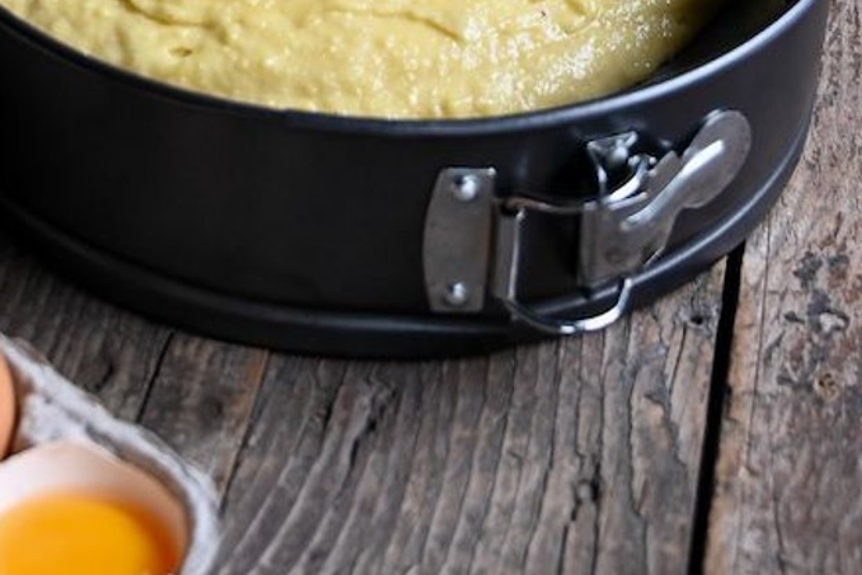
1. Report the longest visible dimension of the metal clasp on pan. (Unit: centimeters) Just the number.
7.1
